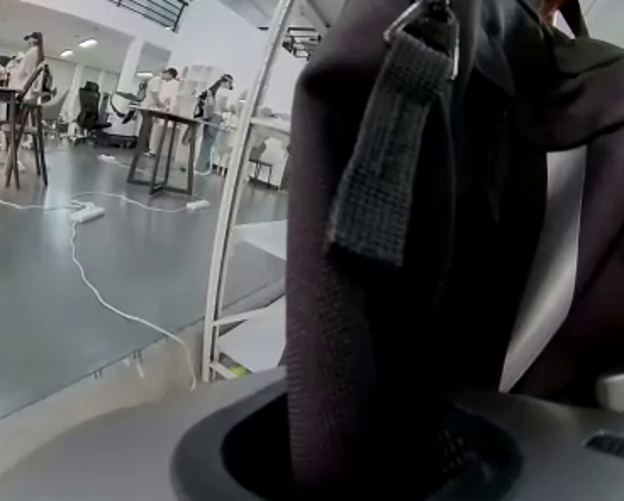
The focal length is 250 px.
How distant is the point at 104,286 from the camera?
3.026ft

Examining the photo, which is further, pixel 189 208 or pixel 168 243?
pixel 189 208

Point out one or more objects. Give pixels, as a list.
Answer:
- narrow black webbing strap (387,163)

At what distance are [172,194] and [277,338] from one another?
2.052 meters

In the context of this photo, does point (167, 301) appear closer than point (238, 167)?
No

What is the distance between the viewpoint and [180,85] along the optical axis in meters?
4.589

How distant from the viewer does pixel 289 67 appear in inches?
152.06

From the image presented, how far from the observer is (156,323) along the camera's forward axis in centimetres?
86.6

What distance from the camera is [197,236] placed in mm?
1695

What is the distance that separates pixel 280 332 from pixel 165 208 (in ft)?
5.108

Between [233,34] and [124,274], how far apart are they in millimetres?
5636

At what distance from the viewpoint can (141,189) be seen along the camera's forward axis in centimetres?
226.6

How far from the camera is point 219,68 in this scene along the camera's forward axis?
4.396 metres

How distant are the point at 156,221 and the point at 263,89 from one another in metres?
1.444

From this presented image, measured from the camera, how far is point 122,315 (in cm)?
83.2

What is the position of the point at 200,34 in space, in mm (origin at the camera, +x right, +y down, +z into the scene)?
(-2534, -4620, 4348)

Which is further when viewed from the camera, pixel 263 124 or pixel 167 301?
pixel 167 301

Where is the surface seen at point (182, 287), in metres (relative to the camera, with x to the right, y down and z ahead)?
(-0.598, 0.173, 1.121)
